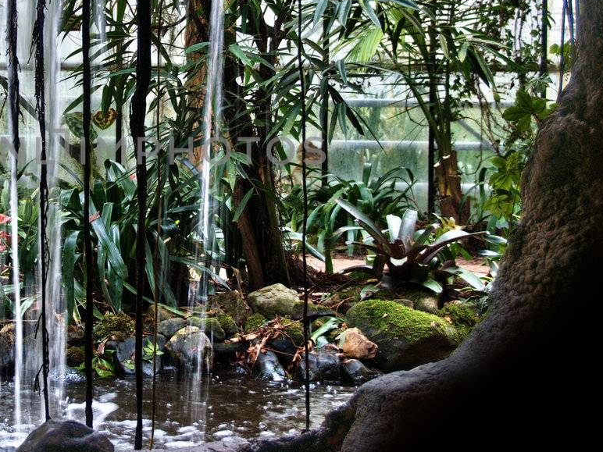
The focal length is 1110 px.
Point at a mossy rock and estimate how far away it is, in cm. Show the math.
Position in the image: (403, 334)
Edge pixels: (347, 317), (454, 349)
Size in the image = √((454 − 347)² + (349 − 317)²) = 112 px
True size ≈ 39.2 cm
Distance = focal length × true size / size in the image = 1110 × 39.2 / 112 = 388.5 cm
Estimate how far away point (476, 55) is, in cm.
443.5
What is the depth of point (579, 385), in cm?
150.9
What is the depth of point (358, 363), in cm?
375.6
